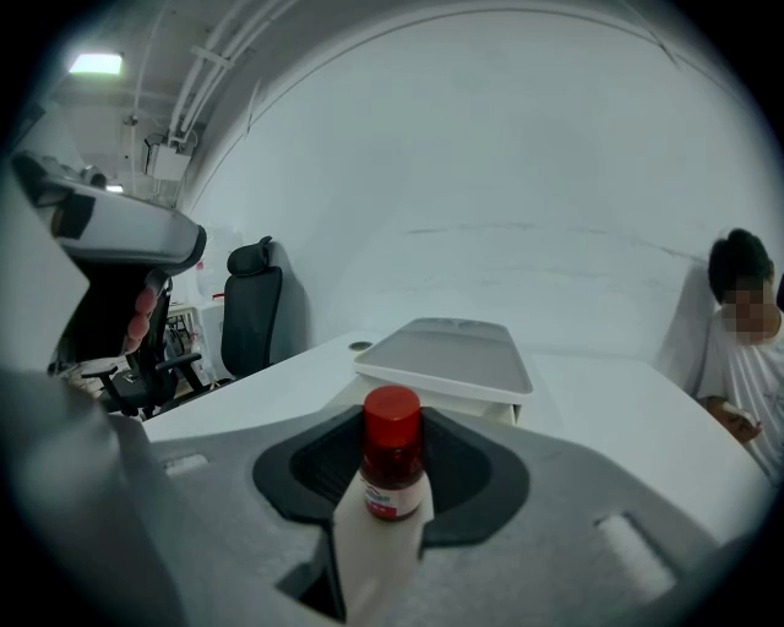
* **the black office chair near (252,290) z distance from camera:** 28.6 in
